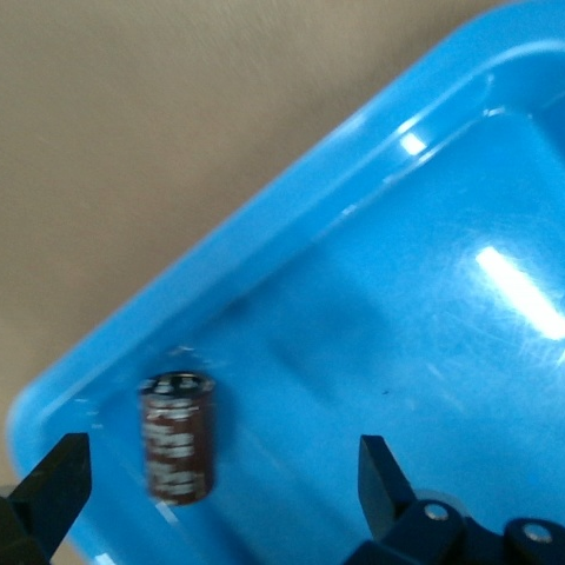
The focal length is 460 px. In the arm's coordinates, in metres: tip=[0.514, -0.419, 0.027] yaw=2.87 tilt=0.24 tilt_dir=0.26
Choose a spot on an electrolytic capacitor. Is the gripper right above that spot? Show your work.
Electrolytic capacitor: pixel (177, 437)
Spot straight below the gripper: (243, 419)
Gap right in the image: about -0.018 m
Gap up in the image: about 0.006 m, after correcting for the viewing angle (in raw pixels, the point is below the landing spot)
Image right, in the arm's axes = (cos(yaw), sin(yaw)) = (cos(2.87), sin(2.87)) = (-0.963, 0.268)
Image up, in the arm's axes = (-sin(yaw), cos(yaw)) = (-0.268, -0.963)
Move = gap right * image right + gap up * image up = -0.018 * (-0.963, 0.268) + 0.006 * (-0.268, -0.963) = (0.016, -0.011) m
Target = tip + move = (0.514, -0.419) + (0.016, -0.011) = (0.530, -0.430) m
Distance to move = sqrt(0.016^2 + (-0.011)^2) = 0.019 m
Lined up (within 0.02 m)? 0.019 < 0.02, so yes
